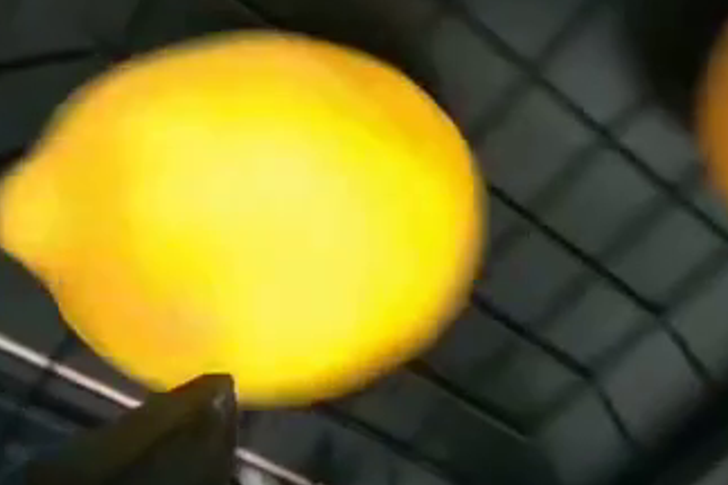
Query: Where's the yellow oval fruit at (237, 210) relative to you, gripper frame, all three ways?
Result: Left: 4.9 cm, up: 2.4 cm, forward: 2.9 cm
